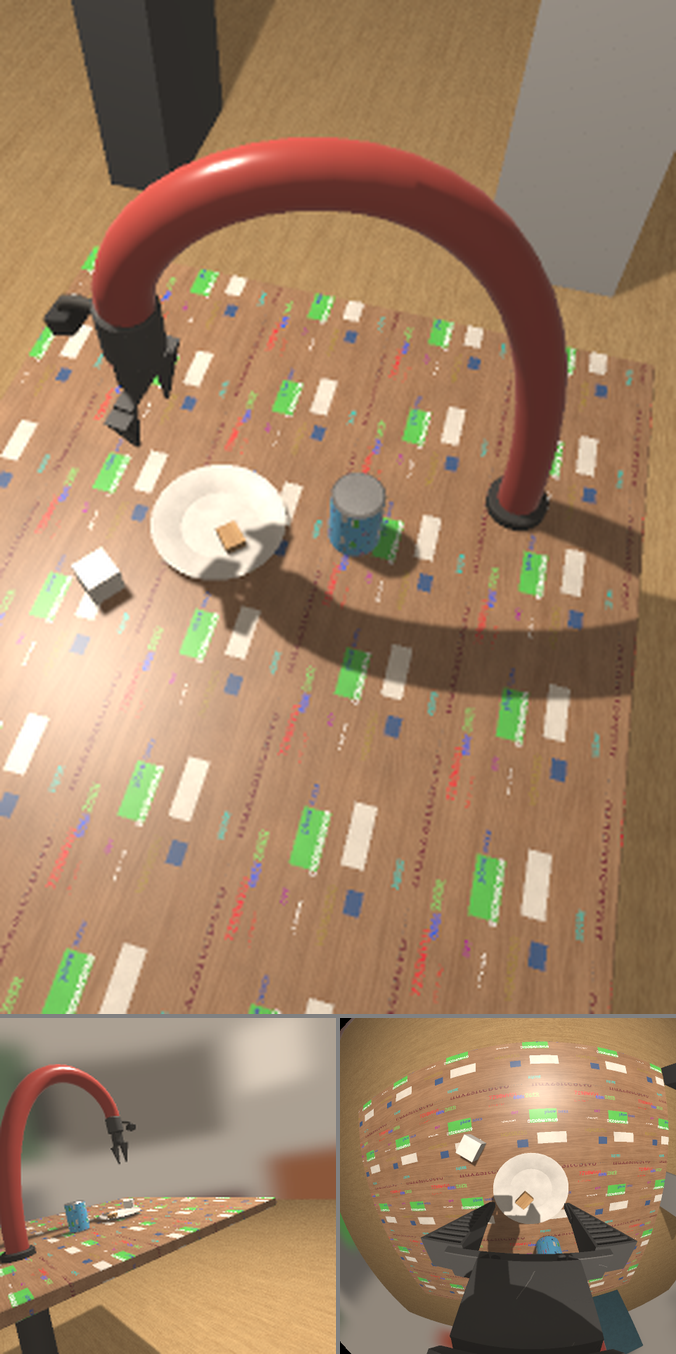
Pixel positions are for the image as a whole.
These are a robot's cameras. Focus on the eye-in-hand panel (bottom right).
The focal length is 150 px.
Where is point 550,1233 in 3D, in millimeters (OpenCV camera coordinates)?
(126, 144, 427)

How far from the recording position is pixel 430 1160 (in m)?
0.394

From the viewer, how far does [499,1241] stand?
1.489ft

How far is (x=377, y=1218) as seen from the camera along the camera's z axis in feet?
5.839

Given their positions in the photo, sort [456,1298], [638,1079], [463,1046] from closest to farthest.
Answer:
1. [638,1079]
2. [456,1298]
3. [463,1046]

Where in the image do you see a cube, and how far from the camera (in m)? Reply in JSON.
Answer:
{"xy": [470, 1147], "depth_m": 0.324}

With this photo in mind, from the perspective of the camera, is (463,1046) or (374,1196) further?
(463,1046)

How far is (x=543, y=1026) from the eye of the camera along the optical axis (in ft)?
2.733

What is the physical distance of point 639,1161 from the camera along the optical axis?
32.5 centimetres

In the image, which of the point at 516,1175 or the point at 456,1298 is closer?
the point at 516,1175

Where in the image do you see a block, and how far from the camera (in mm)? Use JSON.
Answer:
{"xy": [524, 1200], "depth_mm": 379}

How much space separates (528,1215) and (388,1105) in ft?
1.919

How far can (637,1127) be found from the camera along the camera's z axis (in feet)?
0.969

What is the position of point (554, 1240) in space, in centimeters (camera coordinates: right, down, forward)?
(13.4, 16.0, 40.7)

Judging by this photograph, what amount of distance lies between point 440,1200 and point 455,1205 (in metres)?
0.051

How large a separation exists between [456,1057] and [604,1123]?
43.7 centimetres

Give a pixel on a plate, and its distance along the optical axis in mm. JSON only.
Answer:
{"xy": [532, 1181], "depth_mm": 377}

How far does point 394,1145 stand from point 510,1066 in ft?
1.372

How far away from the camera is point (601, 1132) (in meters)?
0.319

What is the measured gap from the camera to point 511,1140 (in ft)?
1.162
